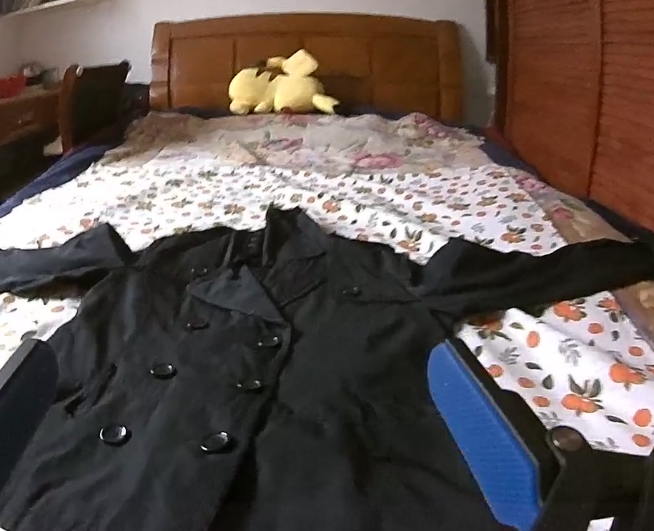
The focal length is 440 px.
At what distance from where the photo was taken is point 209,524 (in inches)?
9.60

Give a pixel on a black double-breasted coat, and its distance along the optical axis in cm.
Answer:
[252, 386], 40.5 cm

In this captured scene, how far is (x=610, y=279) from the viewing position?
1.810 ft

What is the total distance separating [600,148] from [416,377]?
0.89 metres

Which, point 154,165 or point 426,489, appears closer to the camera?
point 426,489

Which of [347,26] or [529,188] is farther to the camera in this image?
[347,26]

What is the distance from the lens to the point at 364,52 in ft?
5.98

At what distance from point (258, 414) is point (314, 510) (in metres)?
0.11

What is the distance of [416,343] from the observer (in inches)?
19.55

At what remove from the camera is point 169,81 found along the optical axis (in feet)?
6.01

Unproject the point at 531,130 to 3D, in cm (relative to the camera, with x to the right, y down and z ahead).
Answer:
(73.6, -44.1, 136.4)

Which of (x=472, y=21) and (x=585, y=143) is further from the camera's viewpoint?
(x=472, y=21)

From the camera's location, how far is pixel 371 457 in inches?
12.95

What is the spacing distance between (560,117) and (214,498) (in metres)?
1.33

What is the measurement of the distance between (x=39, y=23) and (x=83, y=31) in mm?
312

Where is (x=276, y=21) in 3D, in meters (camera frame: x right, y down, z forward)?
(-0.189, -1.109, 1.765)

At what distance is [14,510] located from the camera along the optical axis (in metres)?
0.22

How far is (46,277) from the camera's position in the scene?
1.847 feet
